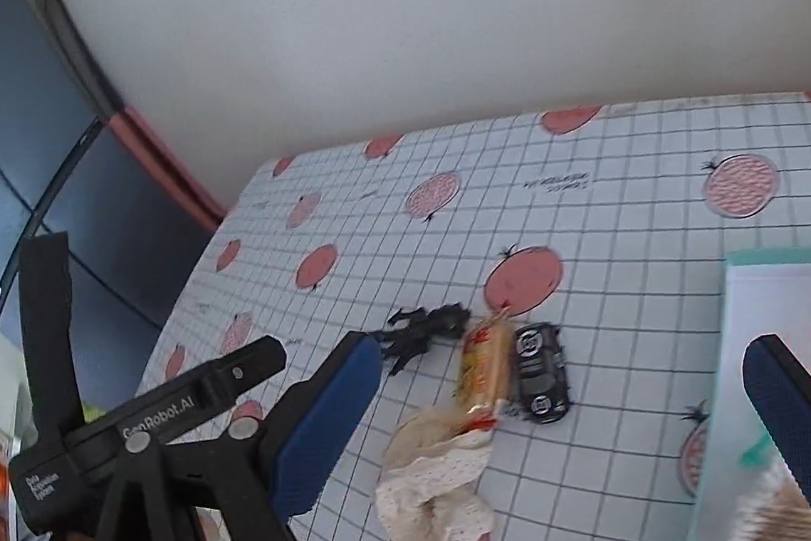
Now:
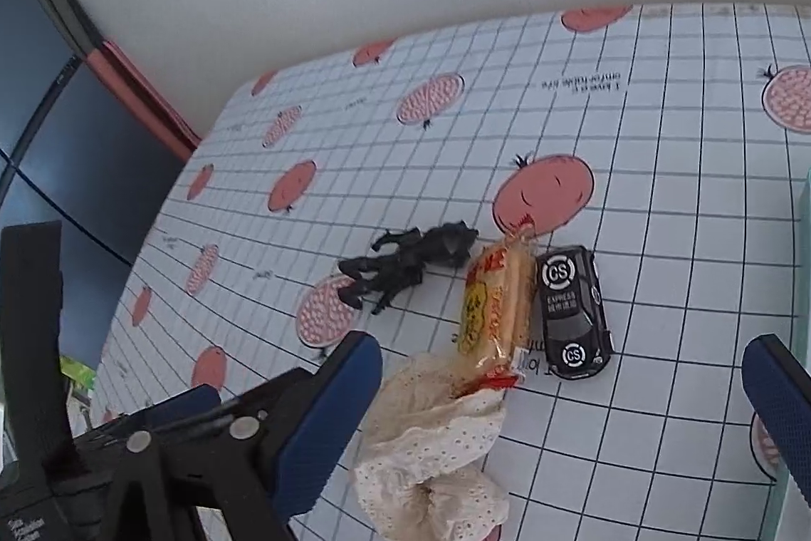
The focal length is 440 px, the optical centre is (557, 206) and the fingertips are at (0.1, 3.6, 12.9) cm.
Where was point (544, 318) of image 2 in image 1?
[519, 377]
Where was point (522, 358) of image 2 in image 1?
[504, 407]
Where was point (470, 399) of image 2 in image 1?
[463, 437]
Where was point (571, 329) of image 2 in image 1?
[539, 386]
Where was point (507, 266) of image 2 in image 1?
[491, 338]
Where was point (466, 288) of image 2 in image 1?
[462, 355]
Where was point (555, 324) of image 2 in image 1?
[527, 382]
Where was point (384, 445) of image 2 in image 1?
[399, 470]
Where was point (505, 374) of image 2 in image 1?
[489, 418]
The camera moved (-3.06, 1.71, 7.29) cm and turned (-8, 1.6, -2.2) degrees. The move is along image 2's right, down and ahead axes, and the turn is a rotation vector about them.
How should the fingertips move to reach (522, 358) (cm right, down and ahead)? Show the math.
Same point in image 1: (504, 407)
Lens distortion: too large to triangulate
Depth ≈ 20.4 cm
Right of the camera ≈ -1.7 cm
Down from the camera ≈ 7.3 cm
Offset = (right, down, depth) - fingertips = (-1.7, 7.3, 20.4) - (0.1, 3.6, 12.9) = (-1.8, 3.7, 7.5) cm
Between the fingers? no
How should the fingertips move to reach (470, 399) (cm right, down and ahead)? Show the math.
Same point in image 1: (463, 437)
Lens distortion: too large to triangulate
Depth ≈ 19.5 cm
Right of the camera ≈ -4.2 cm
Down from the camera ≈ 9.3 cm
Offset = (right, down, depth) - fingertips = (-4.2, 9.3, 19.5) - (0.1, 3.6, 12.9) = (-4.3, 5.7, 6.6) cm
Between the fingers? no
